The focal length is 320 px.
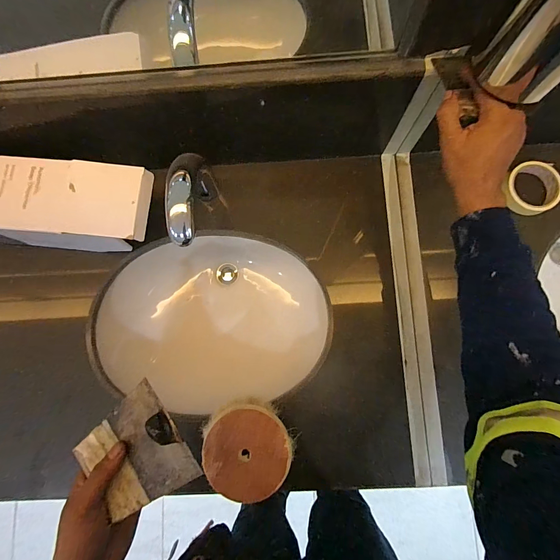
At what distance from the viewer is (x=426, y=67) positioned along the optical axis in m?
0.420

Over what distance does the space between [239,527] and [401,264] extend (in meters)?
0.717

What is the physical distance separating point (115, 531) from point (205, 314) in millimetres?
477

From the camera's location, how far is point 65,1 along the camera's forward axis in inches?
35.33

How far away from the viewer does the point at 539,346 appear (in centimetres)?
33.0

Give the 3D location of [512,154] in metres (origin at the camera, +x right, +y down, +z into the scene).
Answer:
(0.274, -0.148, 0.374)

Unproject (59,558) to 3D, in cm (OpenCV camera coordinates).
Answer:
(-20.2, 25.6, 29.2)

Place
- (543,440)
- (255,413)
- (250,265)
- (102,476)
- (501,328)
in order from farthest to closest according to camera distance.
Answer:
(250,265) → (255,413) → (501,328) → (102,476) → (543,440)

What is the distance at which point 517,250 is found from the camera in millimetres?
363

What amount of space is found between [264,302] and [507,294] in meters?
0.527

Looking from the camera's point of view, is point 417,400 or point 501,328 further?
point 417,400

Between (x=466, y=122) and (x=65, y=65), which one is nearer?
(x=466, y=122)

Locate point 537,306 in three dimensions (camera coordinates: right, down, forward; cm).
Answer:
(27.8, 2.9, 34.5)

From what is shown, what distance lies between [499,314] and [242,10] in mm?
904

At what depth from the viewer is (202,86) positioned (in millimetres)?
539

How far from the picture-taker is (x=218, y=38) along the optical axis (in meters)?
0.819

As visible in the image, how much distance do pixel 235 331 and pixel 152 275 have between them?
0.760ft

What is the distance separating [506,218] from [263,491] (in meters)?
0.493

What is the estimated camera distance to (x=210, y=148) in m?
0.621

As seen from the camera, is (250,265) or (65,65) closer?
(65,65)

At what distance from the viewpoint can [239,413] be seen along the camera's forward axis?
492 millimetres

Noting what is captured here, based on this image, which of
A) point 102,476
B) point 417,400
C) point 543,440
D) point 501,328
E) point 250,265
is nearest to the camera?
point 543,440

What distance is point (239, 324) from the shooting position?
0.776m
